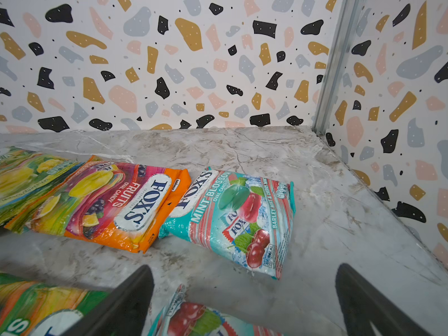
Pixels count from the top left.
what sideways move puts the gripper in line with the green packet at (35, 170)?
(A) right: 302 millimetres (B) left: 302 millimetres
(B)
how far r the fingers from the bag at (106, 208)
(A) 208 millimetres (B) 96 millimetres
(A)
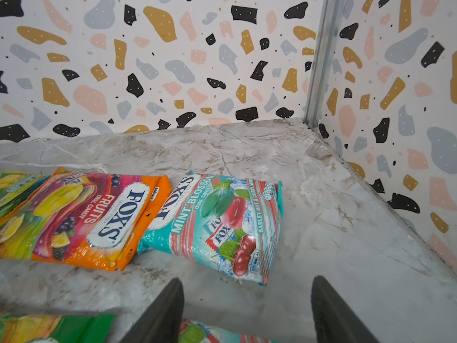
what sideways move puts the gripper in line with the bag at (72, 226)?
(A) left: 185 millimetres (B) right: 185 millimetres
(A)
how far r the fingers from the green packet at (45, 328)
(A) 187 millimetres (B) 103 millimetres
(A)
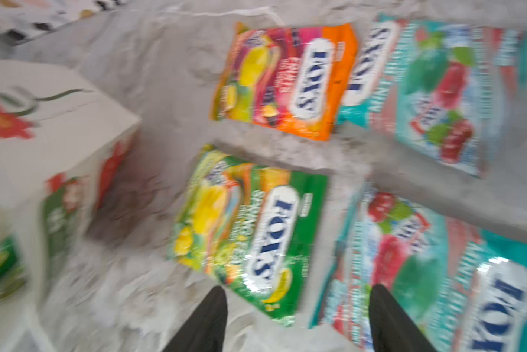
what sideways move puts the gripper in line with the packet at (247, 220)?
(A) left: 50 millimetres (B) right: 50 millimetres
(A)
